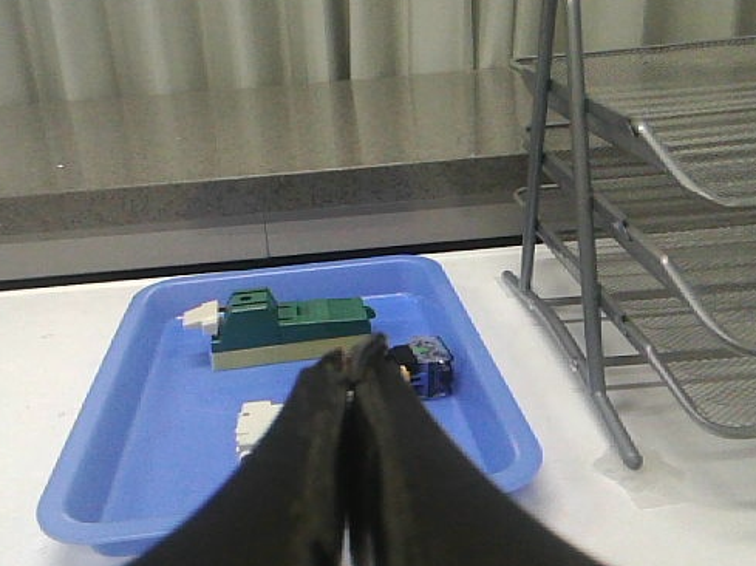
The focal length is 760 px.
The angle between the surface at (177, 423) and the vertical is 88 deg.
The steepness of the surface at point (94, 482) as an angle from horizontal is 62 deg.
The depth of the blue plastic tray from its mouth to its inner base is 3.0 cm.
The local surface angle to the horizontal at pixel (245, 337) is 87 deg.
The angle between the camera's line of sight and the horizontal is 24 deg.
